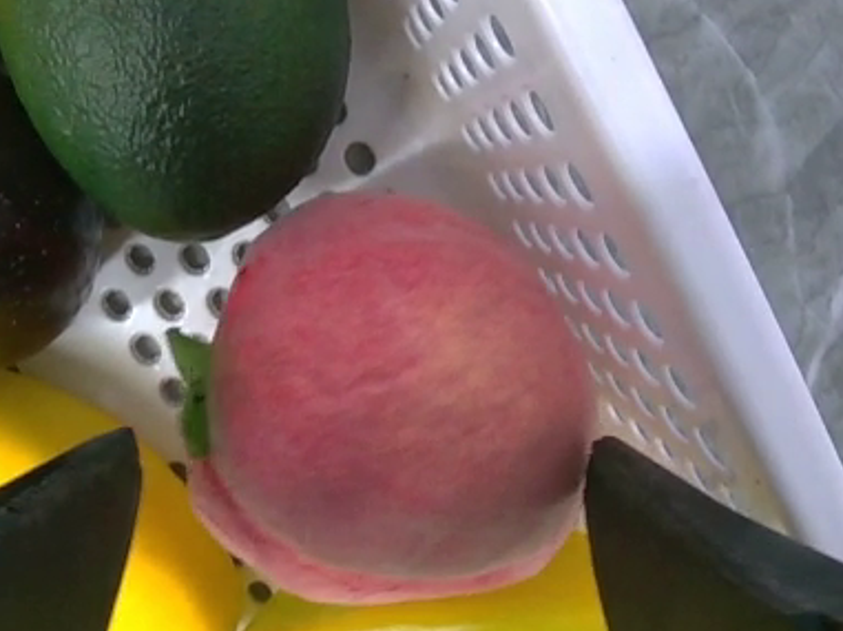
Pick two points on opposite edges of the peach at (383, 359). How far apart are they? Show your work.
Physical span ≈ 6.7 cm
Edge pixels: (367, 193), (407, 599)
Span in the image = √((407 − 367)² + (599 − 193)²) = 408 px
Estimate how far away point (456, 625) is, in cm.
16.0
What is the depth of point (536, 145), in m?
0.13
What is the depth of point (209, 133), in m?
0.14
